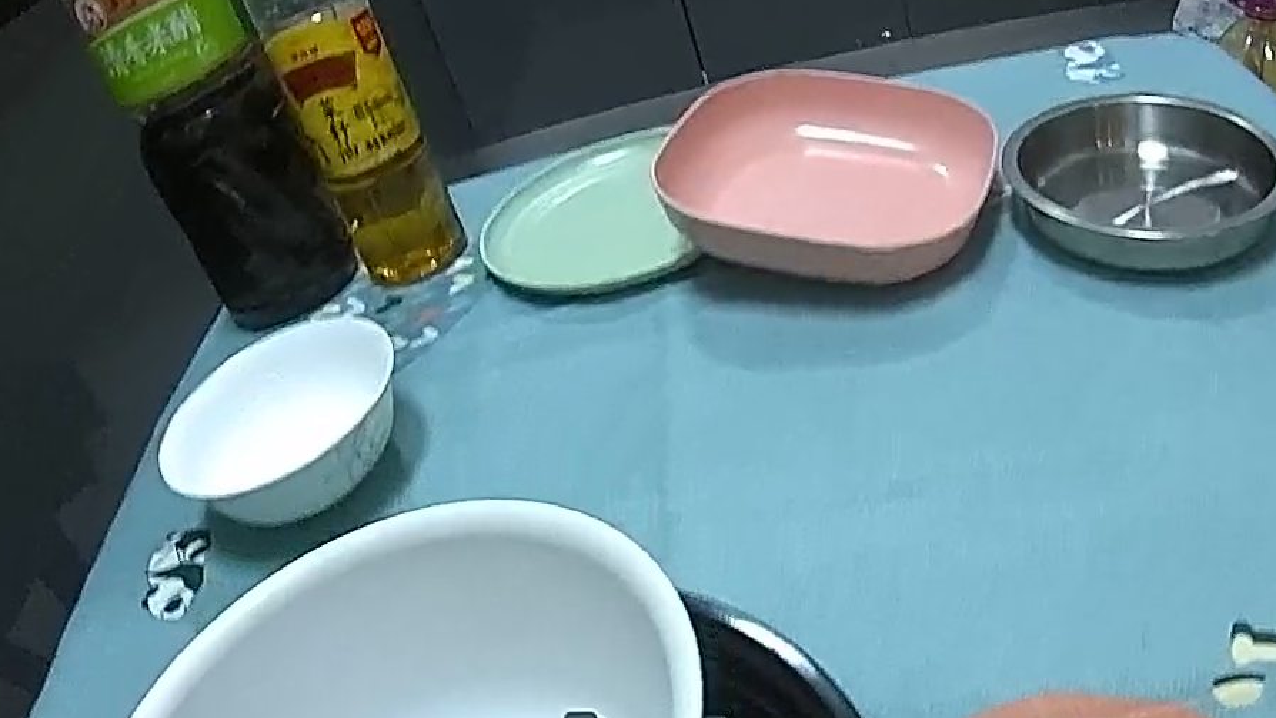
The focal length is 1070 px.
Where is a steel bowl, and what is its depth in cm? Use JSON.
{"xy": [1129, 183], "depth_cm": 39.2}
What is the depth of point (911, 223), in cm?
40.5
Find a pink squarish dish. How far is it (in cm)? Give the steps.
Position in the image: (837, 177)
Edge pixels: (662, 146), (984, 202)
Apparent size = √((984 − 662)² + (202 − 146)²) = 327 px
Actual size ≈ 13.2 cm
Depth = focal length × actual size / apparent size = 1070 × 13.2 / 327 = 43.2 cm
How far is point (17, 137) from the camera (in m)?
0.531
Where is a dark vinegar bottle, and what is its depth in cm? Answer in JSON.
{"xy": [234, 170], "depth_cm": 45.2}
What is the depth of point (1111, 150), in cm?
40.5
